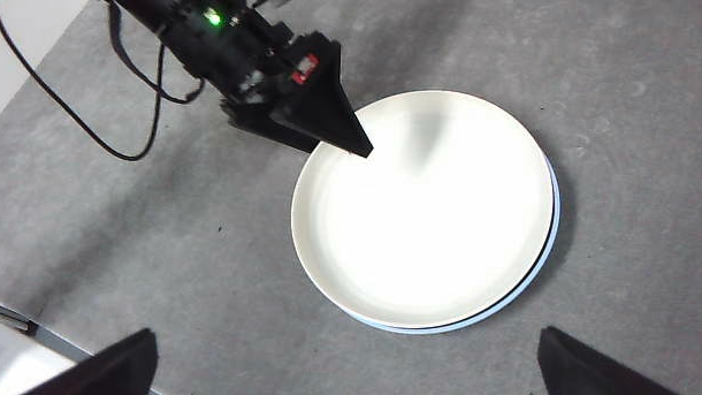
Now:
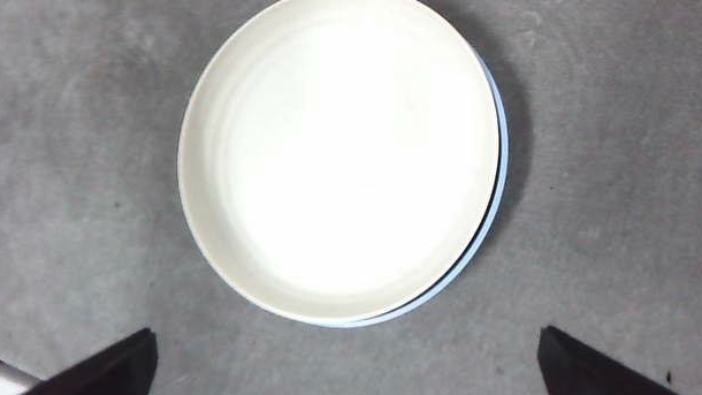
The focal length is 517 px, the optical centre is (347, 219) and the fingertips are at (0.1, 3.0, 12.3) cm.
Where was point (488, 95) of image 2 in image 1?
[548, 182]
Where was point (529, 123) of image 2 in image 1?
[575, 209]
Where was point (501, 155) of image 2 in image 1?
[552, 225]
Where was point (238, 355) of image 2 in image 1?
[299, 359]
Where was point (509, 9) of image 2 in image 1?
[565, 131]
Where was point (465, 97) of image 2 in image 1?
[528, 182]
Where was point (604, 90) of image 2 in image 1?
[635, 193]
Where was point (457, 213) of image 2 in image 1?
[509, 262]
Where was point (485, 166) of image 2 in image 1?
[536, 232]
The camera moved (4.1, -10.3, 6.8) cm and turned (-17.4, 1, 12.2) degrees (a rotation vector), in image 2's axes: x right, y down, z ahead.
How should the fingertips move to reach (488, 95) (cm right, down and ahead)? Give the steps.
Same point in image 1: (548, 182)
Lens distortion: small
Corrected for the turn = (548, 182) rotated by (17.4, -1, -12.2) degrees = (523, -28)
Parallax in y = -28 − 95 = -123 px
Pixels from centre = -28 − 219 = -247 px
Depth = (focal length × move down − pixels from centre × move ahead) ÷ parallax = (517 × (-10.3) − (-247) × 6.8) ÷ (-123) = (-5325.1 − (-1679.6)) ÷ (-123) = -3645.5 ÷ (-123) = 29.6 cm
Right of the camera = (x − centre x) × depth ÷ focal length = (488 − 347) × 29.6 ÷ 517 = 8.1 cm
Down from the camera = (y − centre y) × depth ÷ focal length = (95 − 219) × 29.6 ÷ 517 = -7.1 cm
Offset = (right, down, depth) − fingertips = (8.1, -7.1, 29.6) − (0.1, 3.0, 12.3) = (8.0, -10.1, 17.3) cm
Would closing now pinch that exact spot? no
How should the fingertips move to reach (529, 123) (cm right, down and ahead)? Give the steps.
Same point in image 1: (575, 209)
Lens distortion: small
Corrected for the turn = (575, 209) rotated by (17.4, -1, -12.2) degrees = (555, -4)
Parallax in y = -4 − 123 = -127 px
Pixels from centre = -4 − 219 = -223 px
Depth = (focal length × move down − pixels from centre × move ahead) ÷ parallax = (517 × (-10.3) − (-223) × 6.8) ÷ (-127) = (-5325.1 − (-1516.4)) ÷ (-127) = -3808.7 ÷ (-127) = 30.0 cm
Right of the camera = (x − centre x) × depth ÷ focal length = (529 − 347) × 30.0 ÷ 517 = 10.6 cm
Down from the camera = (y − centre y) × depth ÷ focal length = (123 − 219) × 30.0 ÷ 517 = -5.6 cm
Offset = (right, down, depth) − fingertips = (10.6, -5.6, 30.0) − (0.1, 3.0, 12.3) = (10.5, -8.6, 17.7) cm
Would closing now pinch that exact spot? no
